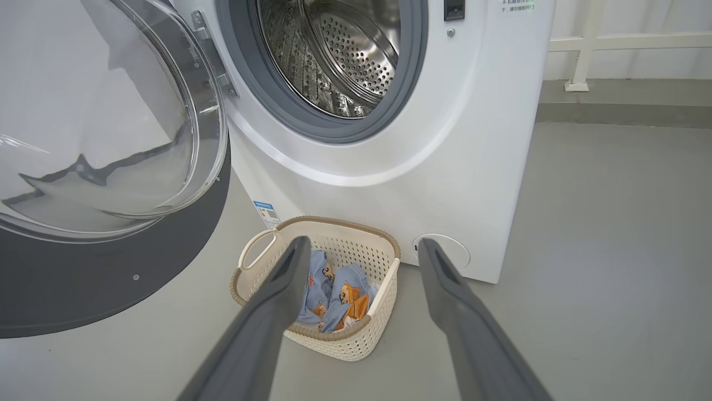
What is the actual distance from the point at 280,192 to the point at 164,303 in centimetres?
40.3

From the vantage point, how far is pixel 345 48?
0.636 m

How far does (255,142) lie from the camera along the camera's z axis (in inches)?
21.35

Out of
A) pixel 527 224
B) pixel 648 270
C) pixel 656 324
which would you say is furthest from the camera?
pixel 527 224

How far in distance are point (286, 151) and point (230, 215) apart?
47.1cm

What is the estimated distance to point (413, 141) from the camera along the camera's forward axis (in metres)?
0.403

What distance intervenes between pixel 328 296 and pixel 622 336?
1.571 ft

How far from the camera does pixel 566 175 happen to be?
0.711 metres

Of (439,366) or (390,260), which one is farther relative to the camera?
(390,260)

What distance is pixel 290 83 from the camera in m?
0.507

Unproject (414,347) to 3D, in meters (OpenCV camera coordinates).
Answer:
(0.100, 0.251, 0.461)

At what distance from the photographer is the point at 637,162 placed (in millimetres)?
697

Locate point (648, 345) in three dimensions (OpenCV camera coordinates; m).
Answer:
(0.440, 0.221, 0.385)

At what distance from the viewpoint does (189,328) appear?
1.939ft

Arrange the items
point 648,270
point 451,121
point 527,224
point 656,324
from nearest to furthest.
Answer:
point 451,121
point 656,324
point 648,270
point 527,224

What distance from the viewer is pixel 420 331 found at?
0.480m

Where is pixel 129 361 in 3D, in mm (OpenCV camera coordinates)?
(-471, 343, 556)

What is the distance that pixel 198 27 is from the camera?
423 millimetres

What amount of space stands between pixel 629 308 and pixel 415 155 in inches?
17.17

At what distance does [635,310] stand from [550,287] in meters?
0.124

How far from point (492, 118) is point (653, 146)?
0.802 metres

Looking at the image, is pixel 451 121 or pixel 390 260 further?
pixel 390 260
